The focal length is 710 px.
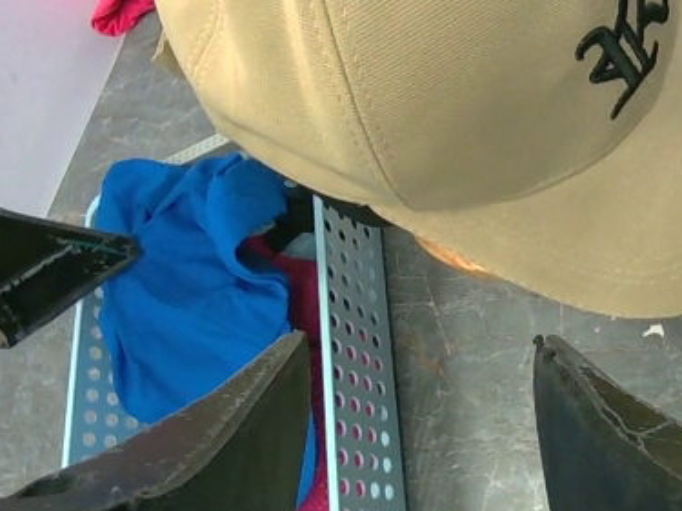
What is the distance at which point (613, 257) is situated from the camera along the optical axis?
26.7 cm

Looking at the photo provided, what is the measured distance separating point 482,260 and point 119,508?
0.232m

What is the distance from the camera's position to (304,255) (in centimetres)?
50.0

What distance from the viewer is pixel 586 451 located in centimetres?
9.5

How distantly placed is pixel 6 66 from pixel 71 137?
0.090 meters

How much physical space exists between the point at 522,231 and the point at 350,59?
0.353 ft

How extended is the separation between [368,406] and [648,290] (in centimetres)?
18.4

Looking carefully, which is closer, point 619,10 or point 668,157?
point 619,10

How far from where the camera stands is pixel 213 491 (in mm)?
82

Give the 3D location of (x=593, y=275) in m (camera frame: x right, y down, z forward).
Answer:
(0.101, 0.008, 0.272)

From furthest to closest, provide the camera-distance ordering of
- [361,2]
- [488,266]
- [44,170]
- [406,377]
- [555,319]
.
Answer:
[44,170], [406,377], [555,319], [488,266], [361,2]

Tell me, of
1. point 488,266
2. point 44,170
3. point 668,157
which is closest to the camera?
point 668,157

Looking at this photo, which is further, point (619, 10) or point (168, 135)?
point (168, 135)

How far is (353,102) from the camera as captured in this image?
21.0cm

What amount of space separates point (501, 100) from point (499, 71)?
0.035ft

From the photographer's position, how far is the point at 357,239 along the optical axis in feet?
1.464

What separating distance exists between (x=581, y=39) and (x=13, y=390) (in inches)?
24.42

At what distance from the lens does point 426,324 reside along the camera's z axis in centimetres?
44.1

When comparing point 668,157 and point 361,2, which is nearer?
point 361,2

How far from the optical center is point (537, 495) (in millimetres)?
364

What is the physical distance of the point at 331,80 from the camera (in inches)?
8.14

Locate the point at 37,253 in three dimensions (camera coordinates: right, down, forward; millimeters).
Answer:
(-147, -1, 366)

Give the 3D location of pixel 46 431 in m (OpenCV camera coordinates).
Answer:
(-0.246, 0.149, 0.626)
